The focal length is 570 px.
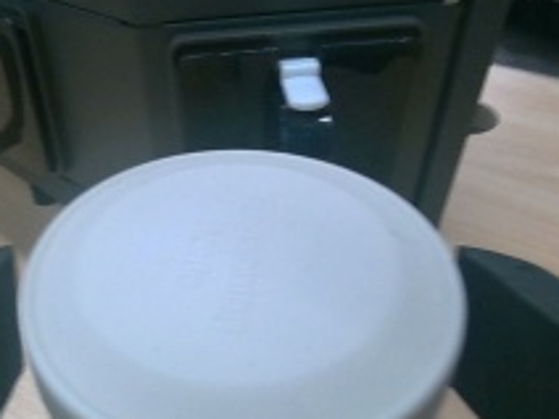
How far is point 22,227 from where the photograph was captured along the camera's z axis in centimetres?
31.1

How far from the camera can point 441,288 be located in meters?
0.09

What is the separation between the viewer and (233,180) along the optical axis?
11.6 centimetres

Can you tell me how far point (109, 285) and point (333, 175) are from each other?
0.05 metres

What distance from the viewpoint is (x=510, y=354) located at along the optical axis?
0.290 ft

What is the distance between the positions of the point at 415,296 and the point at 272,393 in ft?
0.09

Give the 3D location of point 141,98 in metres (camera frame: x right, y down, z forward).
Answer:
(-0.051, -0.041, 0.209)

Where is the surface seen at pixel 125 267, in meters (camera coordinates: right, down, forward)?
(-0.026, 0.010, 0.093)

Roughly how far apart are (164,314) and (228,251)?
1.7 cm

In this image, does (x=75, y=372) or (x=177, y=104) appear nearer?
(x=75, y=372)

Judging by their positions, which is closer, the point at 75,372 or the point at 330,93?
the point at 75,372

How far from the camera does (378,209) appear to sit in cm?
11.3

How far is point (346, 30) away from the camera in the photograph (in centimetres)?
20.6

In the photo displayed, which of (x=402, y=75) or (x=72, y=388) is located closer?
(x=72, y=388)

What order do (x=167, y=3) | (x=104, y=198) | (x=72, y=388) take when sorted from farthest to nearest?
(x=167, y=3)
(x=104, y=198)
(x=72, y=388)

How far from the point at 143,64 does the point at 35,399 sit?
14.5cm

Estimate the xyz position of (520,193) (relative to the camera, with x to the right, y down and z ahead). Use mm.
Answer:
(137, -8, 359)

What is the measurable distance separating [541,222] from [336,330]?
285 mm

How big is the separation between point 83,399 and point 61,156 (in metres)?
0.21

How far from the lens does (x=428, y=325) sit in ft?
0.27

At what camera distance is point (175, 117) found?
214 mm

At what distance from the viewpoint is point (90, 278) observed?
9.0 centimetres

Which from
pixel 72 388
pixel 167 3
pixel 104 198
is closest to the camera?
pixel 72 388
